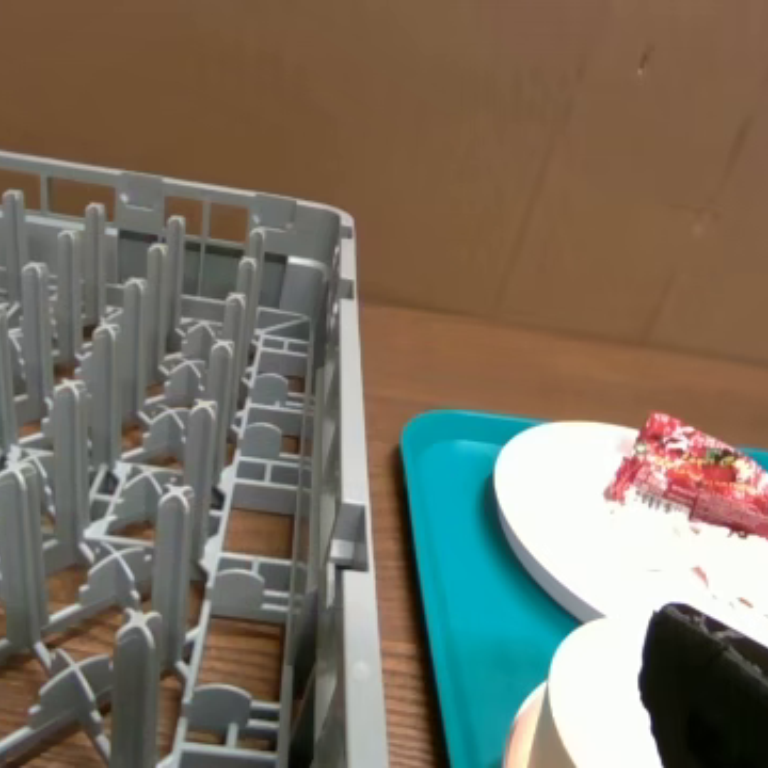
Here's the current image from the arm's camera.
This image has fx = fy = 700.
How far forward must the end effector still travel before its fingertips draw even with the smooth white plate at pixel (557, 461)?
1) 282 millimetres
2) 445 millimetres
1
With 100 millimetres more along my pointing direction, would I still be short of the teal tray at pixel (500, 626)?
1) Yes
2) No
1
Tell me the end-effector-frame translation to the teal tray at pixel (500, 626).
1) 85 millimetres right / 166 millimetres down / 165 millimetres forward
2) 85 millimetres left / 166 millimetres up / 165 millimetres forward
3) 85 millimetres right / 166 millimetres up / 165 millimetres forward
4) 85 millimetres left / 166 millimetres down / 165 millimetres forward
1
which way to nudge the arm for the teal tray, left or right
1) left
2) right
2
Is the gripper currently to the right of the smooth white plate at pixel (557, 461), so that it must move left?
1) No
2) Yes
1
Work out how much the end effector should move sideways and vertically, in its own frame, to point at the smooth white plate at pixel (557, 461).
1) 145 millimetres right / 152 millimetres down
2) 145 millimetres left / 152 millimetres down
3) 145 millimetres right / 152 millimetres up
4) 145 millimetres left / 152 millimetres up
1
